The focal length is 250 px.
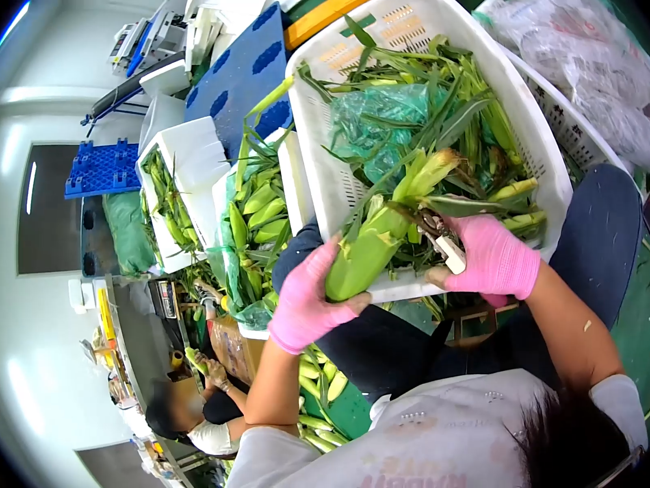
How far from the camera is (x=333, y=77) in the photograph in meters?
0.657

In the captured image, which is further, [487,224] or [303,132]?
[303,132]

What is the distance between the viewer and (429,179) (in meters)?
0.209

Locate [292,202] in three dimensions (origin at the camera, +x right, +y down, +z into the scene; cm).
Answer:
(-8.3, -10.8, 63.8)

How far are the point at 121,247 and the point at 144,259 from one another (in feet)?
0.743

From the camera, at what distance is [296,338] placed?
0.925 ft

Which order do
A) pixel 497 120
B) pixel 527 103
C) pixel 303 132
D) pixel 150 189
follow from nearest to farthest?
pixel 527 103 → pixel 497 120 → pixel 303 132 → pixel 150 189

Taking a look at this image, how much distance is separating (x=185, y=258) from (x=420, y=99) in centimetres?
134.4

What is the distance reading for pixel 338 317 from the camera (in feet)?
0.928

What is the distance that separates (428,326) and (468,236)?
2.049ft

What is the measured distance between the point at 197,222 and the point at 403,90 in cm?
95.3

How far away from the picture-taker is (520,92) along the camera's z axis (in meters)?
0.253

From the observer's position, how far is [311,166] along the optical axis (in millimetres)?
535

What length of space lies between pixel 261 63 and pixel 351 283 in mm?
1241

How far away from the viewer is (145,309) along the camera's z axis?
195.1 centimetres

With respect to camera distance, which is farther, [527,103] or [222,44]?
[222,44]

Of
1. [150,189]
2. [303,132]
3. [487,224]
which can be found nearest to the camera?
[487,224]

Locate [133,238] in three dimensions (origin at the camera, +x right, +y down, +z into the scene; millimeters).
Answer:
(-1438, -33, 1469)

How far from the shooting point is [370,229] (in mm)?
251

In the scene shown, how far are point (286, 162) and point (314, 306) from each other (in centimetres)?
47.3

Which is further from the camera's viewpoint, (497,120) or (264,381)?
(497,120)

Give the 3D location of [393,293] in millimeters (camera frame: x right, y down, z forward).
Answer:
(122, 89, 428)

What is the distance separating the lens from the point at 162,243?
1.270 meters
